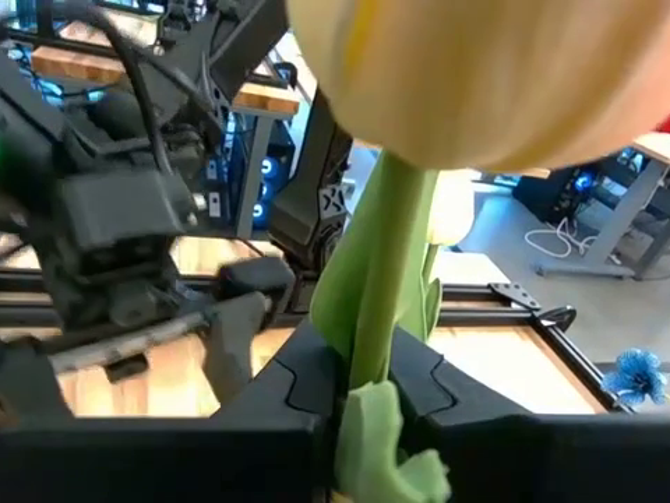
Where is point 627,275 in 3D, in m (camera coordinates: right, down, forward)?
(1.867, 0.155, 2.992)

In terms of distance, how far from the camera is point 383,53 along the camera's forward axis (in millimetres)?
61

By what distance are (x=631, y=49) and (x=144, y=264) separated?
206 mm

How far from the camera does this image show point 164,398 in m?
0.419

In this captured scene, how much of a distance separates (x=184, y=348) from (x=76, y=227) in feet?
1.067

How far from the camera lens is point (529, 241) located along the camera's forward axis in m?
3.078

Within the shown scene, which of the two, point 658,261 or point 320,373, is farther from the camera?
point 658,261

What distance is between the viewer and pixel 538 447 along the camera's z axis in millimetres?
37

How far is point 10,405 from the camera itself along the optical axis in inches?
6.61

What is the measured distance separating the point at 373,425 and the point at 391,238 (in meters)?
0.028

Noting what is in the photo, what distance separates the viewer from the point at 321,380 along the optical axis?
0.067 metres

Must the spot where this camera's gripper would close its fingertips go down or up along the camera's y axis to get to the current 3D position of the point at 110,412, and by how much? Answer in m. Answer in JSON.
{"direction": "down", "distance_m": 0.127}

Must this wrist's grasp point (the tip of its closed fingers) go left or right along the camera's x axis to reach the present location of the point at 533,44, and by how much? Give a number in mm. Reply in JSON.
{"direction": "right", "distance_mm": 20}

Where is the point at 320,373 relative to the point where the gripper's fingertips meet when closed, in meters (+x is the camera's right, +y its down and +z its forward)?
(-0.006, 0.001, -0.040)

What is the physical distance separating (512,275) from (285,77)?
174.6 cm

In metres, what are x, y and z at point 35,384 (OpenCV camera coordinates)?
(-0.122, 0.054, 0.176)

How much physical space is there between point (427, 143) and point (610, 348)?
8.570ft

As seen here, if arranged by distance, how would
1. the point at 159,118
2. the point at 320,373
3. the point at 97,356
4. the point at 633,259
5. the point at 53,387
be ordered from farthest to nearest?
the point at 633,259
the point at 159,118
the point at 97,356
the point at 53,387
the point at 320,373

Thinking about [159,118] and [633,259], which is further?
[633,259]

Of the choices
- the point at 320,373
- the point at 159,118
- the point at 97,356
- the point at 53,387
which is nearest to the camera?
the point at 320,373

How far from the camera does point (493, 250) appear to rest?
282.1cm

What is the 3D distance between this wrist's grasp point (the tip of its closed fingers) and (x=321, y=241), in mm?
375

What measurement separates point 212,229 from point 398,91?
1.781m

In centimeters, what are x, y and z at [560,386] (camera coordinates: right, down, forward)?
(28.7, 17.2, 59.4)

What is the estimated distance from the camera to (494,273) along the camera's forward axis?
2.555 ft

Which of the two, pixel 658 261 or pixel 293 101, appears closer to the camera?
pixel 293 101

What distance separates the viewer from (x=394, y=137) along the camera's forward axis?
6.7 centimetres
